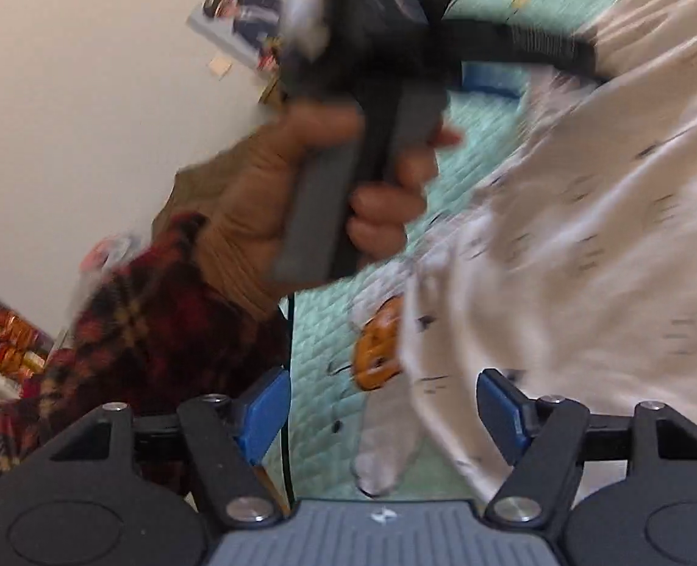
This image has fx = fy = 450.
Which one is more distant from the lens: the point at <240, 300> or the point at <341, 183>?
point at <240, 300>
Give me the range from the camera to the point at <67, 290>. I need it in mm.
1569
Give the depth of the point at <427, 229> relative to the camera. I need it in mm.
347
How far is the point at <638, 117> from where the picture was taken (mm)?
190
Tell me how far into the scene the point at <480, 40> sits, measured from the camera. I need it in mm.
183
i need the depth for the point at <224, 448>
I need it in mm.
77
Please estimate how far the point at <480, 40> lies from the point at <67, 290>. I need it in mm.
1827
